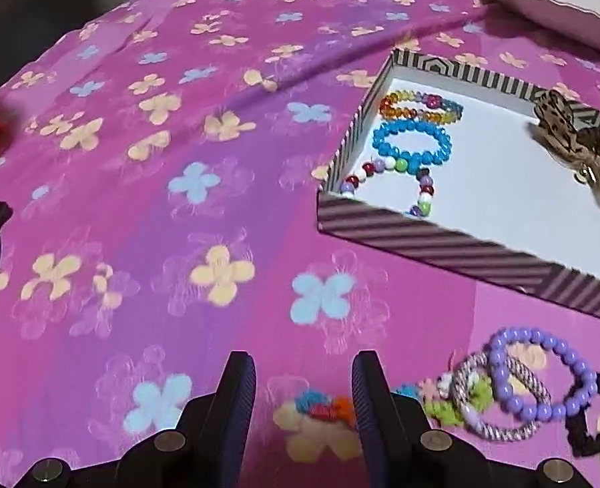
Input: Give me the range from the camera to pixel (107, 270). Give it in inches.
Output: 10.0
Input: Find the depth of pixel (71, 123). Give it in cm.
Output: 37.1
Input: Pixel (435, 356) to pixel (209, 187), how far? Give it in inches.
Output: 7.7
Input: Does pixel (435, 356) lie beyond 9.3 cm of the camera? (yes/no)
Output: yes
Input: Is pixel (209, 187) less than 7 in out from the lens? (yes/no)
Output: no
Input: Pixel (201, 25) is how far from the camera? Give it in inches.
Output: 20.2
